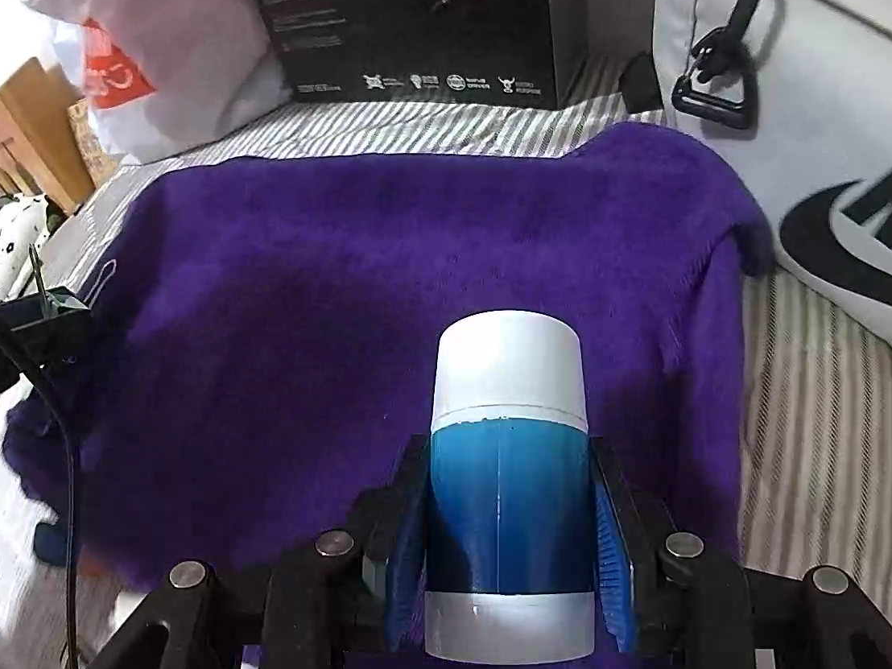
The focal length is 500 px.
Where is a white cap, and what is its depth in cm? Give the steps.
Location: (510, 367)
Edges: (437, 371), (582, 371)
Size in the image = 582 − 437 = 145 px
Real size ≈ 3.2 cm
Depth = focal length × real size / size in the image = 500 × 3.2 / 145 = 11.0 cm
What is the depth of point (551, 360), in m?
0.10
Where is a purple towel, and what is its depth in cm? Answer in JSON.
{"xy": [371, 299], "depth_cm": 21.5}
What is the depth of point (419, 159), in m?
0.22
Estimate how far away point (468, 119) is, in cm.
29.4
